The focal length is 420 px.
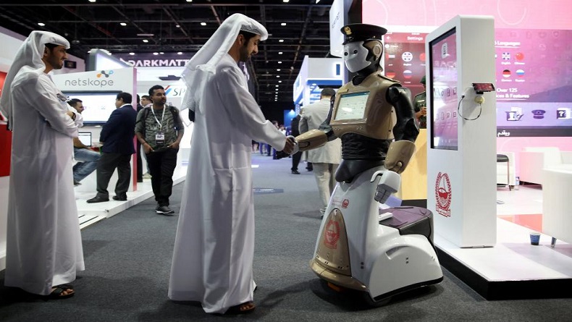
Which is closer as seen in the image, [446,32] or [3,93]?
[3,93]

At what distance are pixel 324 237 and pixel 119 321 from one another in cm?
128

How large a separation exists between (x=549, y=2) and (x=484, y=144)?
5996 mm

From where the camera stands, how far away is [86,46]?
17.2m

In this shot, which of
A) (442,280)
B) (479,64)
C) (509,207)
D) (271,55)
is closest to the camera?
(442,280)

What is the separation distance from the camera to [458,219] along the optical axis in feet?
10.8

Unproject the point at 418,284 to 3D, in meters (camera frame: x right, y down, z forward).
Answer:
(0.81, 0.76, 2.55)

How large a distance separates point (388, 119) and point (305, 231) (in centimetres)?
226

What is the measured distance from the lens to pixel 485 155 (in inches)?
126

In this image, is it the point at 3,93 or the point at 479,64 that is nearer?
the point at 3,93

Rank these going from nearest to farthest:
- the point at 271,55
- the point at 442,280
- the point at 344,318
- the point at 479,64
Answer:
the point at 344,318 → the point at 442,280 → the point at 479,64 → the point at 271,55

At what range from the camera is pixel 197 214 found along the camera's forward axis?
235 centimetres

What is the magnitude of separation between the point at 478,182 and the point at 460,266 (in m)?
0.70

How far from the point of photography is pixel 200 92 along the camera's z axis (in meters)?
2.34

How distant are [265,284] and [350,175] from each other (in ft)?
3.15

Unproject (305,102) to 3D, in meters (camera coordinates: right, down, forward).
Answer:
(0.65, -2.00, 14.23)

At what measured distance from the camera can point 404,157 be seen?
2.39 meters

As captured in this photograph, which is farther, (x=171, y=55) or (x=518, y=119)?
(x=171, y=55)

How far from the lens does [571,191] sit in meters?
2.98

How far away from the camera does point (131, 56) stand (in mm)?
16078

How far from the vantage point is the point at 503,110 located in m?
7.45

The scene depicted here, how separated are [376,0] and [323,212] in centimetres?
363

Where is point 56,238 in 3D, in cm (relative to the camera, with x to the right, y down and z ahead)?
(-145, 49, 265)
